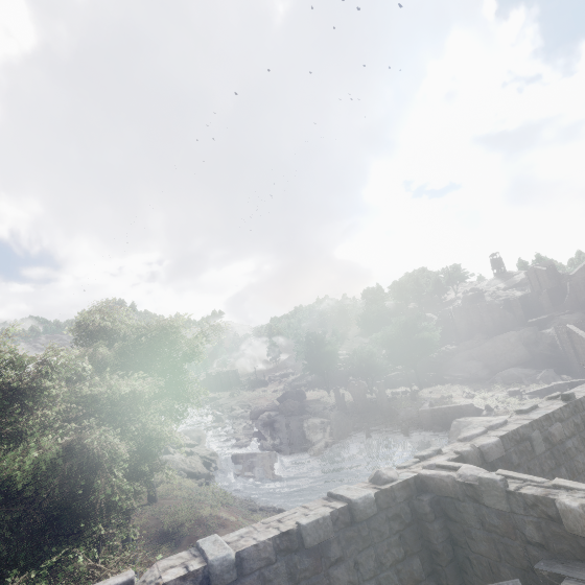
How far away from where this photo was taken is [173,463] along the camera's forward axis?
106 ft

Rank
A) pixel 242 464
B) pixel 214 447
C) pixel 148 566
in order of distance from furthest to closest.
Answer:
1. pixel 214 447
2. pixel 242 464
3. pixel 148 566

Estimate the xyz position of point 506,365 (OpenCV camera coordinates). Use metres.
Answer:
(36.45, 12.86, 58.20)

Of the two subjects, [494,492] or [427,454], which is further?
[427,454]

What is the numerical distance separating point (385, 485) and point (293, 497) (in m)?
27.3

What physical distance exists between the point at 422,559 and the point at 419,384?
184 ft

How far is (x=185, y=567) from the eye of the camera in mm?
4322

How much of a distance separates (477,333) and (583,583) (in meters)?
68.5

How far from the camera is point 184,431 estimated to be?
5095cm

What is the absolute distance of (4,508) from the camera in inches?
252

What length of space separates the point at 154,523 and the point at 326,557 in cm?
1622

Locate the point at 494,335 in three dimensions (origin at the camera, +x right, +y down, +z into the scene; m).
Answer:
(37.96, 8.64, 64.27)

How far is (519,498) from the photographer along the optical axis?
192 inches

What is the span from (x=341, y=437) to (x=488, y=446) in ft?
138

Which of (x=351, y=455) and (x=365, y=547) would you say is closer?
(x=365, y=547)

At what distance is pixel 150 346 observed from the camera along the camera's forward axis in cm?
1990

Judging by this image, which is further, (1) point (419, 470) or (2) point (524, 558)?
(1) point (419, 470)

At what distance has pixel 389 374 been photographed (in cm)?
6792

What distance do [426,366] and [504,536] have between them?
219 ft

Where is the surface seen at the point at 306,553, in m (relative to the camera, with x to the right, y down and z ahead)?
(0.21, 4.04, 4.95)

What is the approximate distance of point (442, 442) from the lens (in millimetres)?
35573

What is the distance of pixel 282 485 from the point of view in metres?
33.8

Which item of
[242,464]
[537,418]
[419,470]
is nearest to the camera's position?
[419,470]
